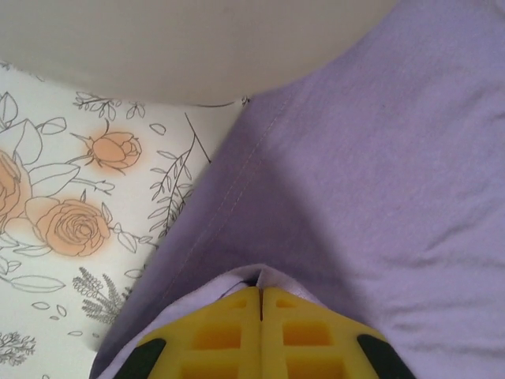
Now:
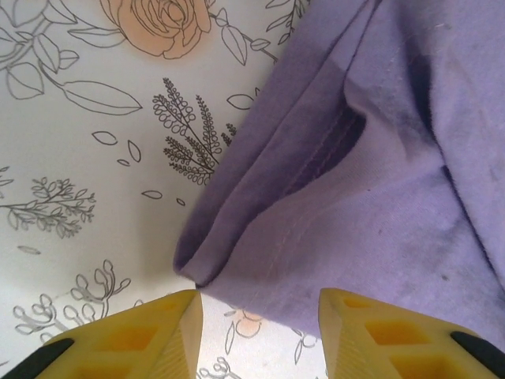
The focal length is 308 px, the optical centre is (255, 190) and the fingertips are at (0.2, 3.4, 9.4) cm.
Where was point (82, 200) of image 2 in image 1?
[26, 343]
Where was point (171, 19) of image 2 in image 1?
[82, 234]
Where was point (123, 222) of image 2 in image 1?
[55, 351]
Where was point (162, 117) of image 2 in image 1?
[79, 289]
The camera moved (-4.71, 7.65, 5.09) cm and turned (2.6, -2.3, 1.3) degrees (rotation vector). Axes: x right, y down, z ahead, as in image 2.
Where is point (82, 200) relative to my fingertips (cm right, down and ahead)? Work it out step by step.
Match in image 1: (26, 343)
Lens distortion: small
Corrected for the turn = (26, 343) rotated by (-2.6, 2.3, -1.3) degrees = (43, 361)
Shift in y = 361 - 200 = 161 px
Pixels from centre = 361 - 190 = 171 px
Depth = (focal length * move down - pixels from centre * move ahead) / shift = (308 * 7.65 - 171 * 5.09) / 161 = (2356.2 - 870.39) / 161 = 1485.81 / 161 = 9.2 cm
Right of the camera = (x - centre x) * depth / focal length = (82 - 255) * 9.2 / 308 = -5.2 cm
Down from the camera = (y - centre y) * depth / focal length = (200 - 190) * 9.2 / 308 = 0.3 cm
Offset = (right, down, depth) - fingertips = (-5.2, 0.3, 9.2) - (0.2, 3.4, 9.4) = (-5.4, -3.1, -0.2) cm
Would the fingertips close on that exact spot? no
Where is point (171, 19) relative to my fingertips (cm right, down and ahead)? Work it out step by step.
Match in image 1: (82, 234)
Lens distortion: small
Corrected for the turn = (82, 234) rotated by (-2.6, 2.3, -1.3) degrees = (98, 251)
Shift in y = 251 - 19 = 232 px
Pixels from centre = 251 - 190 = 61 px
Depth = (focal length * move down - pixels from centre * move ahead) / shift = (308 * 7.65 - 61 * 5.09) / 232 = (2356.2 - 310.49) / 232 = 2045.71 / 232 = 8.8 cm
Right of the camera = (x - centre x) * depth / focal length = (171 - 255) * 8.8 / 308 = -2.4 cm
Down from the camera = (y - centre y) * depth / focal length = (19 - 190) * 8.8 / 308 = -4.9 cm
Offset = (right, down, depth) - fingertips = (-2.4, -4.9, 8.8) - (0.2, 3.4, 9.4) = (-2.6, -8.3, -0.6) cm
Would the fingertips close on that exact spot? no
